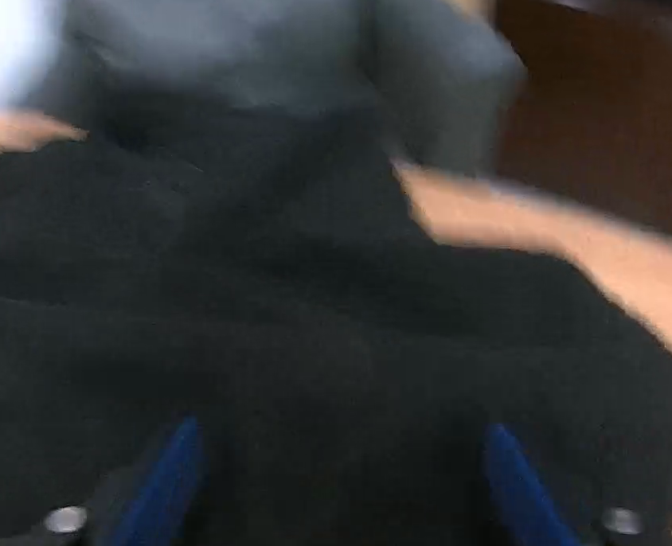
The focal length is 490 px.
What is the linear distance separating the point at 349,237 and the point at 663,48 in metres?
0.994

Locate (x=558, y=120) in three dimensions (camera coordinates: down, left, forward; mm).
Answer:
(-360, -516, 1022)

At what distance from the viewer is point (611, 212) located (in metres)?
1.128

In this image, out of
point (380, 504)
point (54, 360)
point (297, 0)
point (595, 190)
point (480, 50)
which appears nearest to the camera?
point (380, 504)

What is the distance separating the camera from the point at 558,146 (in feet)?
3.517

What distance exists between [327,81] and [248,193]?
2.201ft

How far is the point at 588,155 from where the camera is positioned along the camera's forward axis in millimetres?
1052

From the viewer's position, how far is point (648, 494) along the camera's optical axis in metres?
0.117

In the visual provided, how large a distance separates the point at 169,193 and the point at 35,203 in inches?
3.93

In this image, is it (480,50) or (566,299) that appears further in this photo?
(480,50)

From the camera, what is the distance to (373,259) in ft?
0.643

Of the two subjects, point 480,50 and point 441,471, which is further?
point 480,50

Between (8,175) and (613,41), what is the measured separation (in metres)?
1.054

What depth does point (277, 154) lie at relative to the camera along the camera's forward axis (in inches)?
9.78

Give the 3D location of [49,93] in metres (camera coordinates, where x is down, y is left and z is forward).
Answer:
(-0.313, 0.496, 0.703)

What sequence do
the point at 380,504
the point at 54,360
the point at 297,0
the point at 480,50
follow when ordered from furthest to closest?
the point at 297,0, the point at 480,50, the point at 54,360, the point at 380,504

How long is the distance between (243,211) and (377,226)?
0.211 ft

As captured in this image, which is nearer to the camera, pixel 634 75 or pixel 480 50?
pixel 480 50

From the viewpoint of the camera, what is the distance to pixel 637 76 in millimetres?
851

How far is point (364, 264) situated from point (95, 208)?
15.6cm

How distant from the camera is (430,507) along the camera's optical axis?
0.404 ft

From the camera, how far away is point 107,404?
15.6 centimetres

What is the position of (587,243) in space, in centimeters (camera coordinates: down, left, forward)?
(-1.5, -12.0, 21.2)
